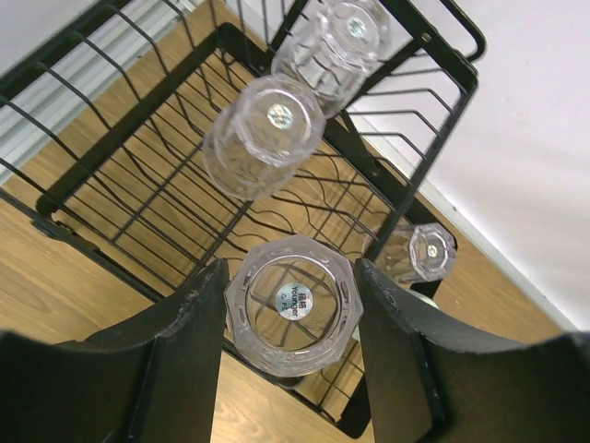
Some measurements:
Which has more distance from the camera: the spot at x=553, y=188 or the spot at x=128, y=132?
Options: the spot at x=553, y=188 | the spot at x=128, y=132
the spot at x=553, y=188
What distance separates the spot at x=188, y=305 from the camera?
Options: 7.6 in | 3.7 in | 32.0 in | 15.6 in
3.7 in
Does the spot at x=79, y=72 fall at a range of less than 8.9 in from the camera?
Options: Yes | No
No
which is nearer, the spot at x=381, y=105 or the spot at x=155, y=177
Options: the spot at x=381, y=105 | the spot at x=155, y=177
the spot at x=155, y=177
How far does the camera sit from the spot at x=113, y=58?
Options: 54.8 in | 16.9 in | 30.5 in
16.9 in
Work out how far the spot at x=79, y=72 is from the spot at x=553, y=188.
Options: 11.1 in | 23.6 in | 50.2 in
23.6 in
